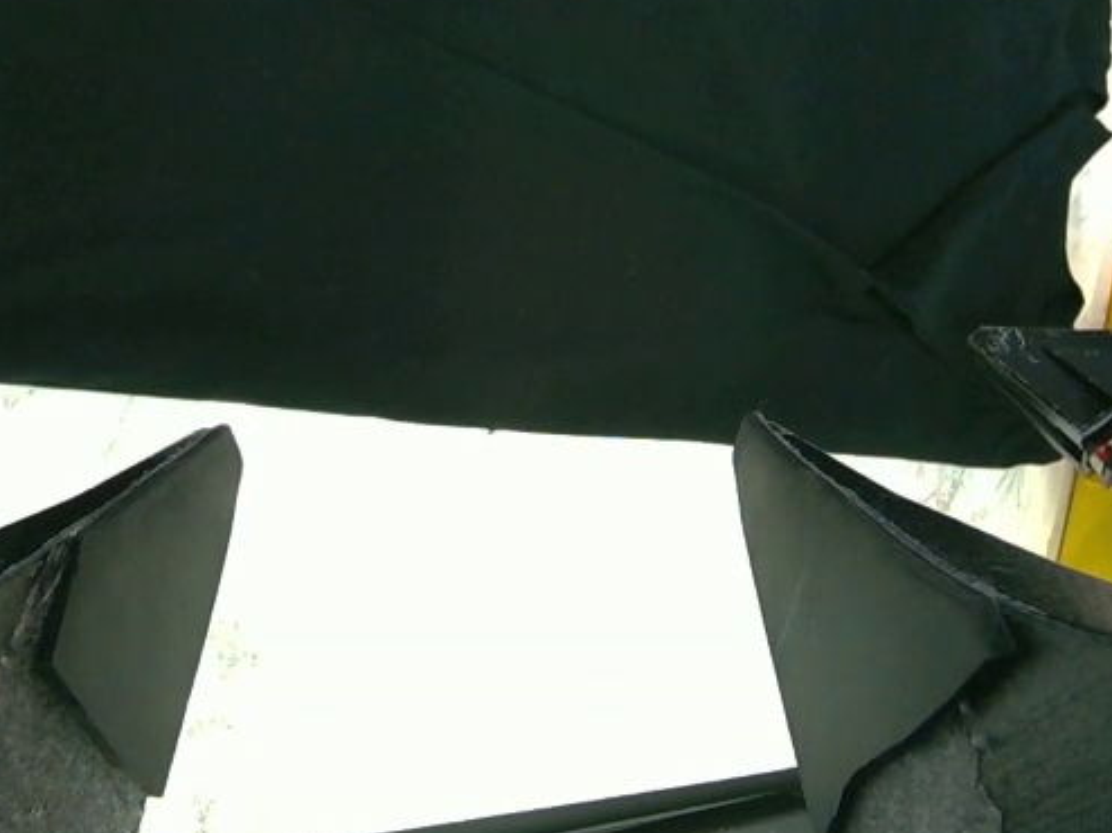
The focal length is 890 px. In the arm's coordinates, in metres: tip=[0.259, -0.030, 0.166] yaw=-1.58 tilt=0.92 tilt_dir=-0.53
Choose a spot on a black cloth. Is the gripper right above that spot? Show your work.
Black cloth: pixel (593, 111)
Spot straight below the gripper: (218, 344)
Error right in the picture ~ 0.150 m
Error up in the picture ~ 0.081 m
Picture right, in the arm's axes = (cos(yaw), sin(yaw)) = (cos(-1.58), sin(-1.58)) = (-0.009, -1.000)
Picture up, in the arm's axes = (-sin(yaw), cos(yaw)) = (1.000, -0.009)
Move = error right * picture right + error up * picture up = 0.150 * (-0.009, -1.000) + 0.081 * (1.000, -0.009) = (0.080, -0.151) m
New position = tip + move = (0.259, -0.030) + (0.080, -0.151) = (0.339, -0.181) m
Length of the move = sqrt(0.080**2 + (-0.151)**2) = 0.171 m
Lined up (within 0.02 m)? 0.171 >= 0.02, so no
